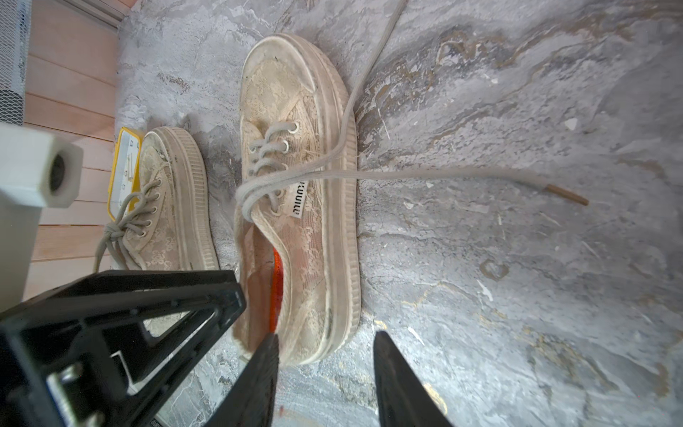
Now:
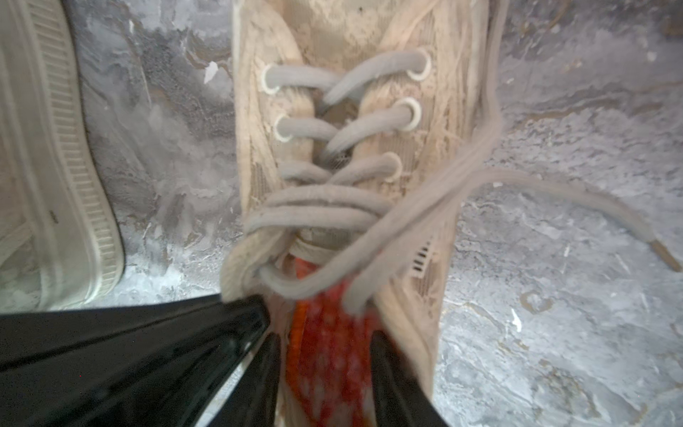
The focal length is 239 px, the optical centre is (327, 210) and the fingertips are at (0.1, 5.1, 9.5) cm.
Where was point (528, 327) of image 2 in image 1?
[497, 294]
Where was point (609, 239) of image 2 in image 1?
[528, 202]
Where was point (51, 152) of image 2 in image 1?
[193, 231]
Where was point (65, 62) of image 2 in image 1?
[203, 186]
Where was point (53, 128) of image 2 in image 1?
[195, 219]
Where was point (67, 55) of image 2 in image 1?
[204, 183]
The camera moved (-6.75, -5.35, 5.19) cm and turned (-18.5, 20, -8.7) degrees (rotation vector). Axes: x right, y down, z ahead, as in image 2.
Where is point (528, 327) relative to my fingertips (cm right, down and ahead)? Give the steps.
Match in image 1: (497, 294)
Lens distortion: small
Corrected for the turn = (497, 294) rotated by (18.5, -20, 8.7) degrees = (381, 221)
Parallax in x = 381 - 528 = -147 px
Pixels from centre = 381 - 327 = 54 px
Depth = (focal length · move right - pixels from centre · move ahead) / parallax = (239 · (-6.75) - 54 · 5.19) / (-147) = (-1613.25 - 280.26) / (-147) = -1893.51 / (-147) = 12.9 cm
Right of the camera ≈ 10.9 cm
Down from the camera ≈ 5.9 cm
From the fingertips = (right, down, depth) - fingertips = (10.9, 5.9, 12.9) - (0.1, 5.1, 9.5) = (10.8, 0.8, 3.4) cm
If I closed now, would that point be between the fingertips? no
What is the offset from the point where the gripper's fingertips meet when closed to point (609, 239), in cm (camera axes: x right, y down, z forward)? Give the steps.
Match in image 1: (528, 202)
Lens distortion: small
Corrected for the turn = (528, 202) rotated by (18.5, -20, 8.7) degrees = (424, 151)
Parallax in x = 424 - 609 = -185 px
Pixels from centre = 424 - 327 = 97 px
Depth = (focal length · move right - pixels from centre · move ahead) / parallax = (239 · (-6.75) - 97 · 5.19) / (-185) = (-1613.25 - 503.43) / (-185) = -2116.68 / (-185) = 11.4 cm
Right of the camera = (x - centre x) · depth / focal length = (609 - 327) · 11.4 / 239 = 13.5 cm
Down from the camera = (y - centre y) · depth / focal length = (239 - 210) · 11.4 / 239 = 1.4 cm
From the fingertips = (right, down, depth) - fingertips = (13.5, 1.4, 11.4) - (0.1, 5.1, 9.5) = (13.4, -3.7, 1.9) cm
If I closed now, would that point be between the fingertips? no
